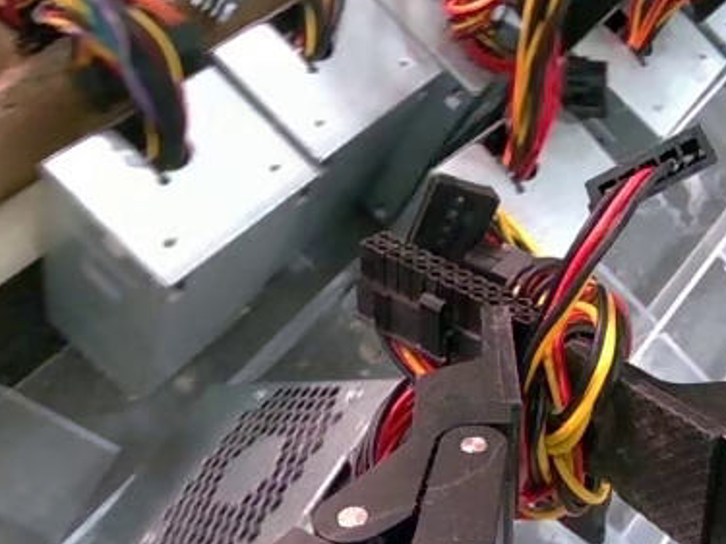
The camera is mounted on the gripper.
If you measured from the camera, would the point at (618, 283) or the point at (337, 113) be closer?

the point at (337, 113)

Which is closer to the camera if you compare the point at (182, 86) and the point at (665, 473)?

the point at (665, 473)

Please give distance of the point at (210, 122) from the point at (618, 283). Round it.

0.32 m

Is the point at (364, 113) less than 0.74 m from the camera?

yes

